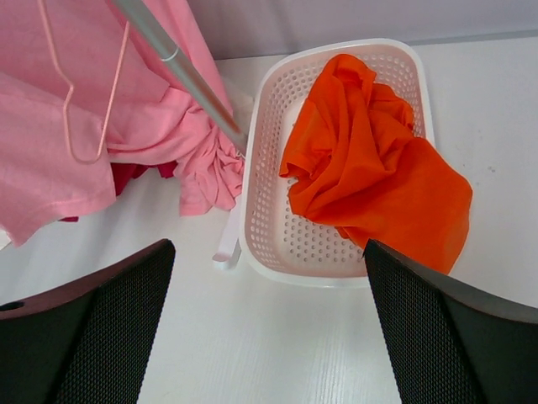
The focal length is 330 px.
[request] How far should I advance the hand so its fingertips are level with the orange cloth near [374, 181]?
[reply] 18.9 cm
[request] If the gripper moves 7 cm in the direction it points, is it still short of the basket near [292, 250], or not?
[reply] yes
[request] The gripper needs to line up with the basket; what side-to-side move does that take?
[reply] 2.9 cm right
